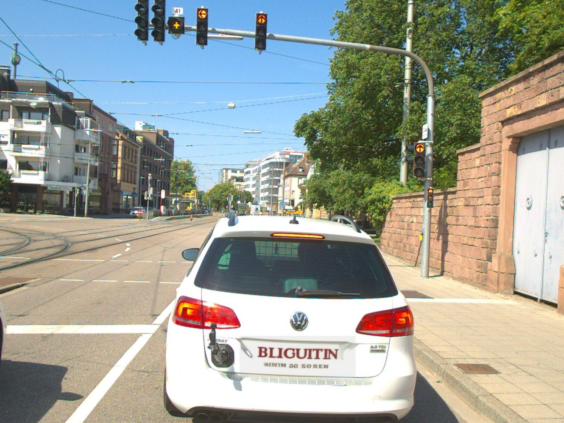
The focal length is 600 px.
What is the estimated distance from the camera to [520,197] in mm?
11539

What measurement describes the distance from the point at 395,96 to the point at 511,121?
13.3 meters

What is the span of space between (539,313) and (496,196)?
3.46 m

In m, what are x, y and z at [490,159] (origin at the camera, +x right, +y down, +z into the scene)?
(4.29, -1.01, 12.37)

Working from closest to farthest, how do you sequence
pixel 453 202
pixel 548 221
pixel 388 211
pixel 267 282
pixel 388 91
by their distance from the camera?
pixel 267 282 < pixel 548 221 < pixel 453 202 < pixel 388 211 < pixel 388 91

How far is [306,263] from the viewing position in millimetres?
3773

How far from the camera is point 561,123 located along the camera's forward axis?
9926mm

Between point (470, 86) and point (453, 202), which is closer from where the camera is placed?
point (453, 202)

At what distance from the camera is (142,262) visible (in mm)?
16166

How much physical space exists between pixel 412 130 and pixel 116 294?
52.8 ft

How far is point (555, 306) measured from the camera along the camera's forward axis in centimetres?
996

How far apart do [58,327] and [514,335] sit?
5.55 metres

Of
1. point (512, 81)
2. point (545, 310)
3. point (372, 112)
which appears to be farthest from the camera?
point (372, 112)

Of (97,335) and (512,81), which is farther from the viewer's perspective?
(512,81)

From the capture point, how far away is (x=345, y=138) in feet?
83.8

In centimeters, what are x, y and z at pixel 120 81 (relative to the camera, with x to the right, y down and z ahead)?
(-558, -426, 2056)

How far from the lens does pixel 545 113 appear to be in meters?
10.2

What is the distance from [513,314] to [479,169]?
4872 millimetres

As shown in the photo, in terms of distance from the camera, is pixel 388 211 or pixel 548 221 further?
pixel 388 211

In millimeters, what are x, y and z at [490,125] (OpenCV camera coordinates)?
(4326, -1705, 12488)

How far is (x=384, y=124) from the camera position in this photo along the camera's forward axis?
85.7ft

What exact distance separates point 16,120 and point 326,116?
2082 inches

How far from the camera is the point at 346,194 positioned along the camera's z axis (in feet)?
127
